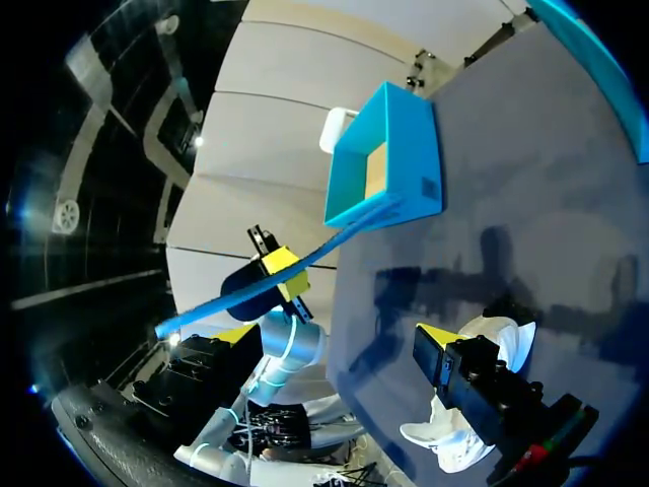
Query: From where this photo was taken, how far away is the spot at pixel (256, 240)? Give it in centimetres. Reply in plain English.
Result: The spot at pixel (256, 240) appears at a camera distance of 24.6 centimetres.
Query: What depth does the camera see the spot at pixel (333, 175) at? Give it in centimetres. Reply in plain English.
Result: The distance between the lens and the spot at pixel (333, 175) is 69.9 centimetres.
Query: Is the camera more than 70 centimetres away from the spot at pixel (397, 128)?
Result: no
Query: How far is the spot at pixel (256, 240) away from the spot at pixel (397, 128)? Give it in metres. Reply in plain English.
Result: The vector from the spot at pixel (256, 240) to the spot at pixel (397, 128) has a length of 0.335 metres.
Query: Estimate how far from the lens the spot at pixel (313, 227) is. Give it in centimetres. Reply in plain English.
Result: The spot at pixel (313, 227) appears at a camera distance of 177.6 centimetres.
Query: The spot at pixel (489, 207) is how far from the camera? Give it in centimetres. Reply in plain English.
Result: The depth of the spot at pixel (489, 207) is 28.5 centimetres.
